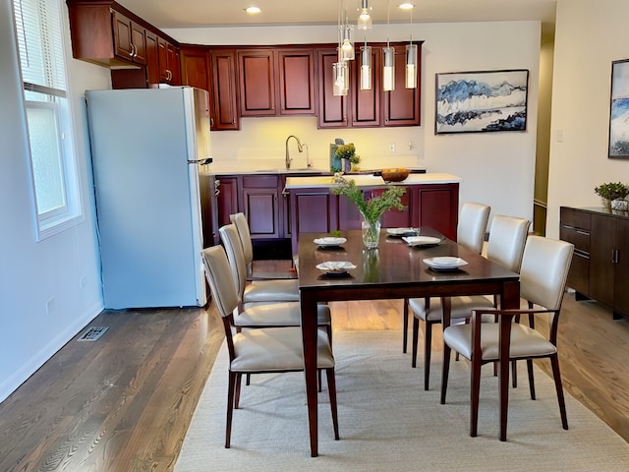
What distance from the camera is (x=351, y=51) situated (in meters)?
3.39

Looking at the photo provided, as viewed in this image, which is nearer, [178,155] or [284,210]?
[178,155]

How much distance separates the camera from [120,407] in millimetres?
2918

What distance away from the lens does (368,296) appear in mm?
2393

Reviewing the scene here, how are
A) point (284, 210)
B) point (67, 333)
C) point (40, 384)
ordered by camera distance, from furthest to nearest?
point (284, 210) > point (67, 333) > point (40, 384)

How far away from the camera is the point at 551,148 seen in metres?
5.62

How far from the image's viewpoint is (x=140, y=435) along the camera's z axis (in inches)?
104

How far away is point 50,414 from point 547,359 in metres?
2.86

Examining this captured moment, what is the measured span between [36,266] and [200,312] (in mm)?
1380

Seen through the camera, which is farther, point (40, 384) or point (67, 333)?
point (67, 333)

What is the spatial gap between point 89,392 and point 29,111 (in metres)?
1.96

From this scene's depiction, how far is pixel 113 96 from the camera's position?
4324 millimetres

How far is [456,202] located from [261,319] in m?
2.89

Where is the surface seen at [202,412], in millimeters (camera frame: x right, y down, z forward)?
(-575, 909, 2818)

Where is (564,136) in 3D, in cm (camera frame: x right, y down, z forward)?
(245, -98, 537)

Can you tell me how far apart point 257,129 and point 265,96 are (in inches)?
19.2

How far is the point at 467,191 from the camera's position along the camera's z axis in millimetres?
7059

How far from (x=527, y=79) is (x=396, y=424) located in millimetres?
5474

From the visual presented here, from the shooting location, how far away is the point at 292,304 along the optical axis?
3111 millimetres

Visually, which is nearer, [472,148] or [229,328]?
[229,328]

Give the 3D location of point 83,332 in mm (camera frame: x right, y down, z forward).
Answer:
(-1733, 725, 4098)

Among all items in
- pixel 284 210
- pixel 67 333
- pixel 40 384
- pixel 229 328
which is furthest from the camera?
pixel 284 210

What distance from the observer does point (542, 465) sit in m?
2.27
